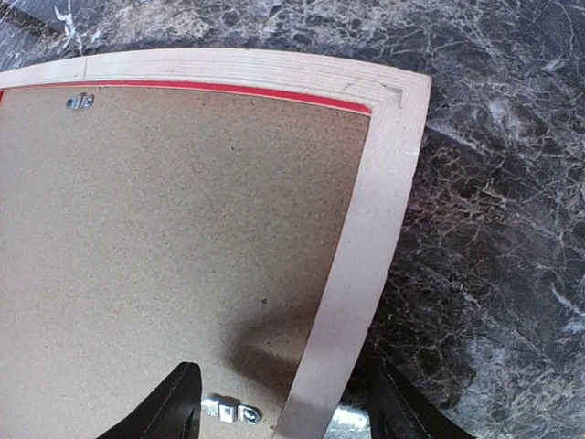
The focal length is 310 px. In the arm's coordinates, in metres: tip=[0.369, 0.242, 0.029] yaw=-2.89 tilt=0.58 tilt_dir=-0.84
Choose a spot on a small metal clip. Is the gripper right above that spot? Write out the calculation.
Small metal clip: pixel (228, 409)
Going straight down, the gripper lands at: (290, 371)
Error right in the picture: about -0.025 m
Error up in the picture: about -0.019 m
Picture right, in the arm's axes = (cos(yaw), sin(yaw)) = (cos(-2.89), sin(-2.89)) = (-0.969, -0.249)
Picture up, in the arm's axes = (-sin(yaw), cos(yaw)) = (0.249, -0.969)
Move = error right * picture right + error up * picture up = -0.025 * (-0.969, -0.249) + (-0.019) * (0.249, -0.969) = (0.019, 0.025) m
Target = tip + move = (0.369, 0.242) + (0.019, 0.025) = (0.388, 0.267) m
Length of the move = sqrt(0.019^2 + 0.025^2) = 0.031 m
Lined up (within 0.02 m)? 0.031 >= 0.02, so no
